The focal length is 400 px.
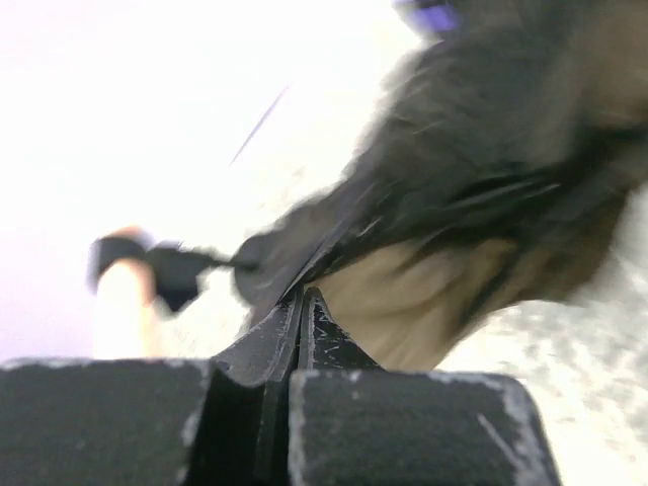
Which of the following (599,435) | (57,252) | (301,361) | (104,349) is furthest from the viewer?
(57,252)

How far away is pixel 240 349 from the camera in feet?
0.280

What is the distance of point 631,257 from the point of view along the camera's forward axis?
0.372 m

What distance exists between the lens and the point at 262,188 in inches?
23.29

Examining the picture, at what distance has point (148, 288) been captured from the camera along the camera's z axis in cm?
34.4

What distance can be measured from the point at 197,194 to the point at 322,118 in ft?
0.779

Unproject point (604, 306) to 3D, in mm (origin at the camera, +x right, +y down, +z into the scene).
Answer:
(270, 58, 374)

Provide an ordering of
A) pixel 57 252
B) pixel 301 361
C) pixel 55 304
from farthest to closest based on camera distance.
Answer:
1. pixel 55 304
2. pixel 57 252
3. pixel 301 361

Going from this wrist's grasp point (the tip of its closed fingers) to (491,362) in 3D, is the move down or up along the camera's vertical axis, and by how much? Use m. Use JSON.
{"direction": "down", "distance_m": 0.105}

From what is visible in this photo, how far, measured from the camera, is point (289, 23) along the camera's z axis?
55.0cm

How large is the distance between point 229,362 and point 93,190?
528 millimetres

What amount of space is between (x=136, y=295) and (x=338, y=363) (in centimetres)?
29.0

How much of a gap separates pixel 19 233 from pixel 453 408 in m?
0.587

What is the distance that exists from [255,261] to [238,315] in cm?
8.5

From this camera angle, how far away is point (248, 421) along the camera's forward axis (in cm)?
5.0

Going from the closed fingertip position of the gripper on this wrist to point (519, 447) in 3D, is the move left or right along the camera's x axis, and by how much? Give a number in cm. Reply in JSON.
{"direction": "right", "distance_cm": 2.1}

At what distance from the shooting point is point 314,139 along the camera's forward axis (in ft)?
1.853

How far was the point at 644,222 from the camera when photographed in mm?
372

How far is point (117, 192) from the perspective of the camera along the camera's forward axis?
539 millimetres

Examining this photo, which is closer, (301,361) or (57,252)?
(301,361)

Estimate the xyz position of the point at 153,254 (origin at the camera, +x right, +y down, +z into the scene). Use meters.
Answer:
(-0.158, 0.008, 0.369)

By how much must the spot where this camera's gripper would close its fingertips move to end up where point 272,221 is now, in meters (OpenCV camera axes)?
(-0.066, -0.053, 0.423)

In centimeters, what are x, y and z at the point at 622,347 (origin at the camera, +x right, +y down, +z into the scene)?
(27.8, 9.5, 36.3)

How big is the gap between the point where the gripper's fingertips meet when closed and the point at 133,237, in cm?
26.2

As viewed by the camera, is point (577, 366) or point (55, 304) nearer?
point (577, 366)

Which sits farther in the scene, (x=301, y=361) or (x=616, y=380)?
(x=616, y=380)

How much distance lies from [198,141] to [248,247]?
0.173m
